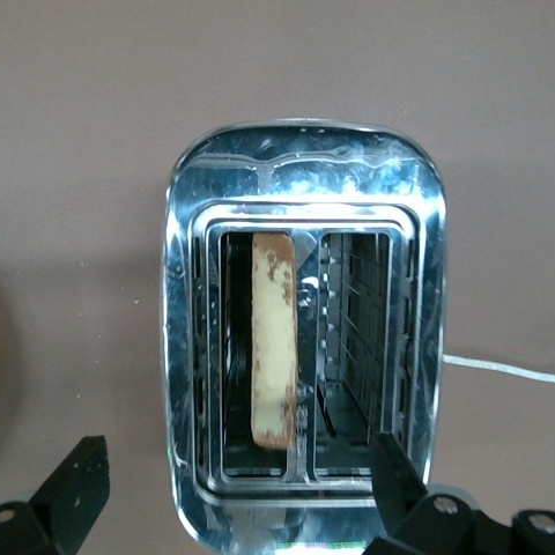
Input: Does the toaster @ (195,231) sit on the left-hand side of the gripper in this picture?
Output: Yes.
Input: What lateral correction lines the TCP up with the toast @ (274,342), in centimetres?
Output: Looks like 1.4 centimeters right.
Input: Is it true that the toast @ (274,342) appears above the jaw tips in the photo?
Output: Yes.
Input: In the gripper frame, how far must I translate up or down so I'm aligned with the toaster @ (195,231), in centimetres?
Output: You need 7.6 centimeters up.
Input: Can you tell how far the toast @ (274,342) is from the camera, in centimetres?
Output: About 20.6 centimeters.
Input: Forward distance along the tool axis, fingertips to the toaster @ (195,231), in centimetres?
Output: About 7.5 centimeters along the axis.
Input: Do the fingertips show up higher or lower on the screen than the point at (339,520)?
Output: In the photo, the fingertips appear higher than the point at (339,520).
